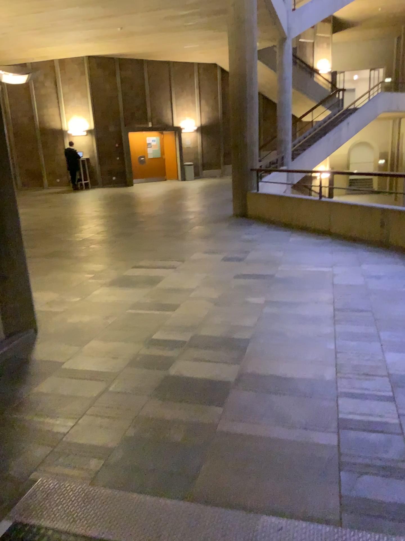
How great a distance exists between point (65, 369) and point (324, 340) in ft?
6.05

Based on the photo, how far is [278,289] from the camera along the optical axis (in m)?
4.41

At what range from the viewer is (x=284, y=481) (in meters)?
1.93

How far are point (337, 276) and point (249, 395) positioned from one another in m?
2.46

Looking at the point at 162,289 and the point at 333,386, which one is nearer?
the point at 333,386

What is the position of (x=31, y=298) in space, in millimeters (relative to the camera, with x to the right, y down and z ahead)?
(-1711, 336, 4500)

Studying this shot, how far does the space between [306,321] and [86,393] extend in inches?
72.1

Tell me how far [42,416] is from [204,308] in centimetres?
184

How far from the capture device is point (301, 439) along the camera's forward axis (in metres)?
2.20

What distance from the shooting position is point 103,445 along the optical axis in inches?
86.7

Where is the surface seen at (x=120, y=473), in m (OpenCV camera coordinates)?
(-0.37, 0.94, 2.01)

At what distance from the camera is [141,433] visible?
2.29 m

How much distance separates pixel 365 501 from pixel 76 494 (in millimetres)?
1192

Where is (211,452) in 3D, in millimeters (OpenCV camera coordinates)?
(45, 894, 2133)

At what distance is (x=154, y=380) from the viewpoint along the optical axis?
2.81m

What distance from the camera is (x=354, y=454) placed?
2086 millimetres

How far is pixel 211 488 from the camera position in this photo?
6.26 feet

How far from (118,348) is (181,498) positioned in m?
1.57

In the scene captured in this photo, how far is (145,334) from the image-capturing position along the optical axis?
3.53 meters
